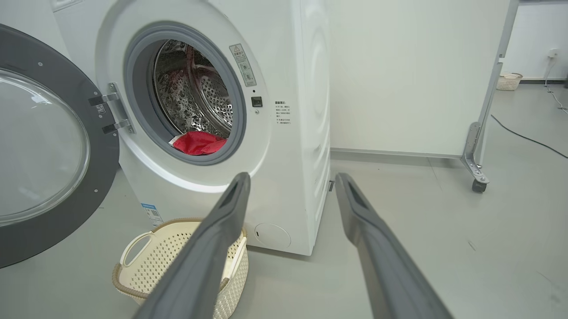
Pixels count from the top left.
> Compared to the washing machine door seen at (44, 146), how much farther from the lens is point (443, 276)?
Approximately 136 millimetres.
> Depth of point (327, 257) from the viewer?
Approximately 660 millimetres.
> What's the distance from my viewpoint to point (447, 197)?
Approximately 846 millimetres.
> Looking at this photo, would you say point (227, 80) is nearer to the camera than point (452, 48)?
Yes.
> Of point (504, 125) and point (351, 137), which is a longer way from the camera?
Point (504, 125).
